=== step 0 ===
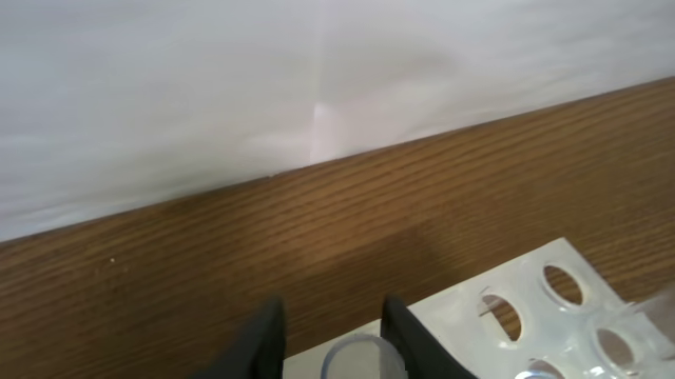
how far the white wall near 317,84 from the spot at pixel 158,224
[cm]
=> 14 centimetres
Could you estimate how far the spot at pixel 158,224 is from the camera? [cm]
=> 23 centimetres
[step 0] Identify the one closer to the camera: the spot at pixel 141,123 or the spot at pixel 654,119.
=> the spot at pixel 141,123
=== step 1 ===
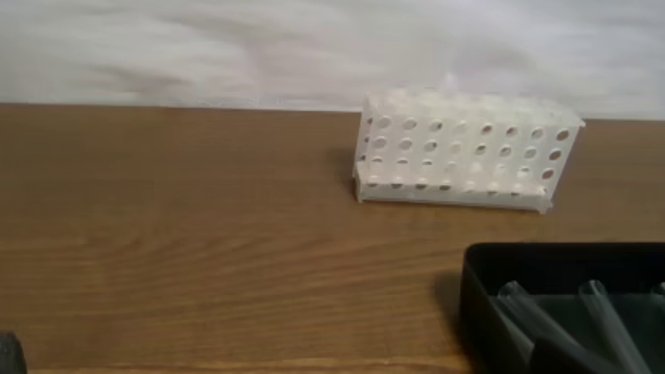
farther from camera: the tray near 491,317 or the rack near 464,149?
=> the rack
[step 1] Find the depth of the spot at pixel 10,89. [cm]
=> 56 centimetres
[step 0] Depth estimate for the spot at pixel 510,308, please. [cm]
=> 21 centimetres
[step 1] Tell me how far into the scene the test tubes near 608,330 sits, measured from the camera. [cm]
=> 37 centimetres
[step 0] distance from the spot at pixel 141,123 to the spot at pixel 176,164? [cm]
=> 4 centimetres
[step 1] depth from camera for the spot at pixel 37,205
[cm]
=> 41 centimetres
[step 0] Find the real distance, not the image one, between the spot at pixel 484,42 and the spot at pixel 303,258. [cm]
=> 20 centimetres
